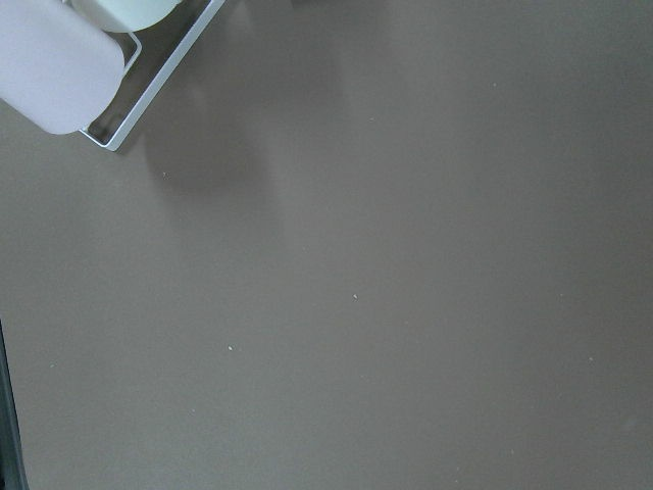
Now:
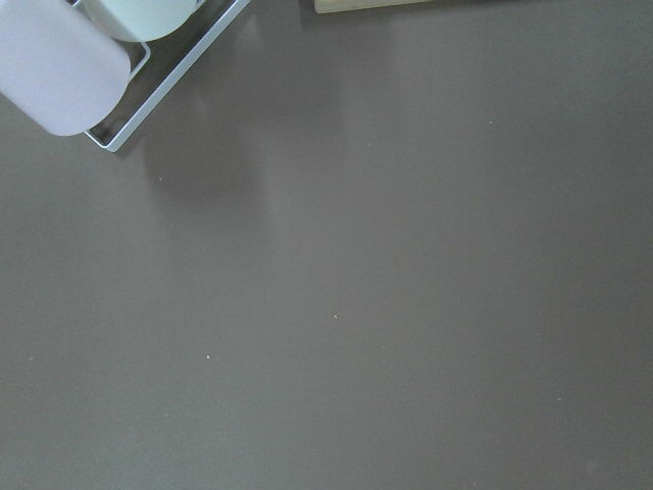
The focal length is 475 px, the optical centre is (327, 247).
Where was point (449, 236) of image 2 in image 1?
[463, 203]
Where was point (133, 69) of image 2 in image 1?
[126, 63]
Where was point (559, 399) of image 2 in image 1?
[589, 359]
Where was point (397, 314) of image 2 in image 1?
[417, 288]
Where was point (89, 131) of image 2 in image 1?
[86, 130]
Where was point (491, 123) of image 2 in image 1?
[495, 84]
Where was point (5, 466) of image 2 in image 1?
[37, 475]
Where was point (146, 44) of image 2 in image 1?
[136, 35]
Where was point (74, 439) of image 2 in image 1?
[104, 443]
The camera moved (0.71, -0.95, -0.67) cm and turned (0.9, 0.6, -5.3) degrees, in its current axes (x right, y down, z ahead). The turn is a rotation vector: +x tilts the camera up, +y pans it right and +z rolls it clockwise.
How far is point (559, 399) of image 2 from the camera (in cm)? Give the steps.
In image 1: (589, 359)
Lens distortion: small
Without the rotation = (589, 359) rotated by (-0.9, -0.6, 5.3) degrees = (572, 390)
Disparity in x = 572 - 559 = 13 px
Pixels from centre = 572 - 327 = 245 px
Depth = (focal length * move right - pixels from centre * move ahead) / disparity = (475 * 0.71 - 245 * (-0.67)) / 13 = (337.25 - (-164.15)) / 13 = 501.4 / 13 = 38.6 cm
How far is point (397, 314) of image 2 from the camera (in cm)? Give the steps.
In image 1: (417, 288)
Lens distortion: small
Without the rotation = (417, 288) rotated by (-0.9, -0.6, 5.3) degrees = (407, 303)
Disparity in y = 303 - 314 = -11 px
Pixels from centre = 303 - 247 = 56 px
Depth = (focal length * move down - pixels from centre * move ahead) / disparity = (475 * (-0.95) - 56 * (-0.67)) / (-11) = (-451.25 - (-37.52)) / (-11) = -413.73 / (-11) = 37.6 cm
